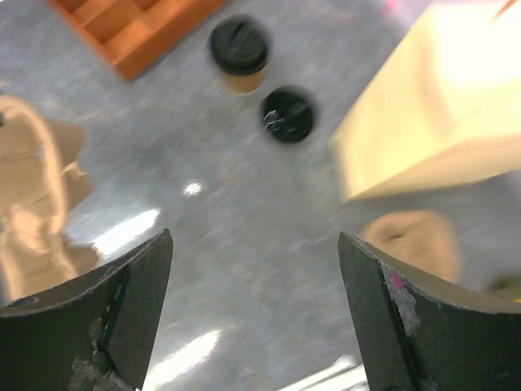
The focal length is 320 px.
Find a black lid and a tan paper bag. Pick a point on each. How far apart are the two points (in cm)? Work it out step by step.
Black lid: pixel (239, 40), depth ≈ 43.0 cm
Tan paper bag: pixel (435, 122), depth ≈ 25.4 cm
Difference across the image ≈ 22.7 cm
Depth difference = 43.0 - 25.4 = 17.6 cm
Distance = sqrt(difference across the image^2 + depth difference^2) = sqrt(22.7^2 + 17.6^2) = 28.7 cm
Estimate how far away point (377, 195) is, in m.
0.486
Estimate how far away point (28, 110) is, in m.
0.209
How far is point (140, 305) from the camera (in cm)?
10.9
